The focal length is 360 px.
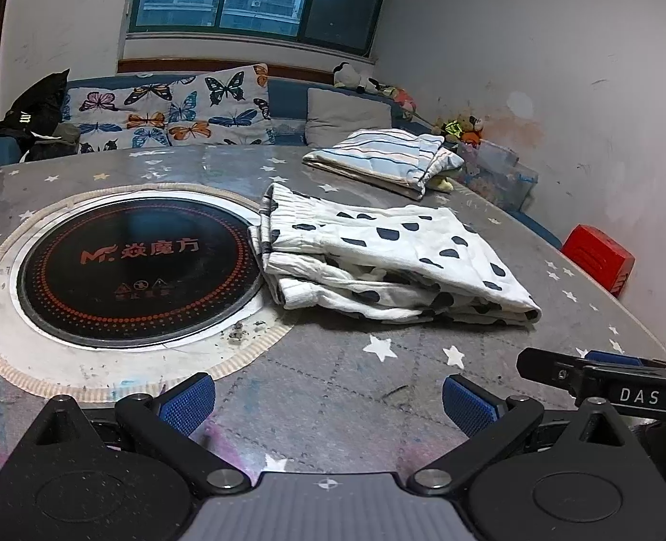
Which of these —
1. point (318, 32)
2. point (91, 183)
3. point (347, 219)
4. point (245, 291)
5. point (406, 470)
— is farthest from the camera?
point (318, 32)

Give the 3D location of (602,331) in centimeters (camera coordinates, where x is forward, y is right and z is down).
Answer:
(33.9, 33.0, 6.9)

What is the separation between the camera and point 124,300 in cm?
23.5

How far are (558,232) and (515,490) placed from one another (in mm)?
2027

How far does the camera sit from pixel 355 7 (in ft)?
8.377

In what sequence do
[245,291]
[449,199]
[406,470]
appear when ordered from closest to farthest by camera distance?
1. [406,470]
2. [245,291]
3. [449,199]

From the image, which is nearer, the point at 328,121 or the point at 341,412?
the point at 341,412

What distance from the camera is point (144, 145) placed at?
57.47 inches

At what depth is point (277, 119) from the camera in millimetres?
2002

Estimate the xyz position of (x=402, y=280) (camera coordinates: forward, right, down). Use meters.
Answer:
(0.268, 0.053, 0.007)

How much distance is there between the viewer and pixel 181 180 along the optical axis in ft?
1.402

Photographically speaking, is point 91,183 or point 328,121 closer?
point 91,183

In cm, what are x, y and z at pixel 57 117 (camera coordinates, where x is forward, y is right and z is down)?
(122.7, -133.6, -77.1)

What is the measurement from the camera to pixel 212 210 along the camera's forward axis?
0.384 meters

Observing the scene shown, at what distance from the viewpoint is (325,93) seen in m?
2.032

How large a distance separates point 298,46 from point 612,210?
247.2 centimetres

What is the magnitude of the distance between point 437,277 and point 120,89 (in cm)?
194.5

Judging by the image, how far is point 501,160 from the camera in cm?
169.0

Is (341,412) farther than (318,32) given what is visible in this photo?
No

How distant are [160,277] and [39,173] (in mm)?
368

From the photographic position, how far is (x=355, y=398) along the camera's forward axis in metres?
0.204

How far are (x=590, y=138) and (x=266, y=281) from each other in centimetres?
192.0

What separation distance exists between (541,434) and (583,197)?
1.941m
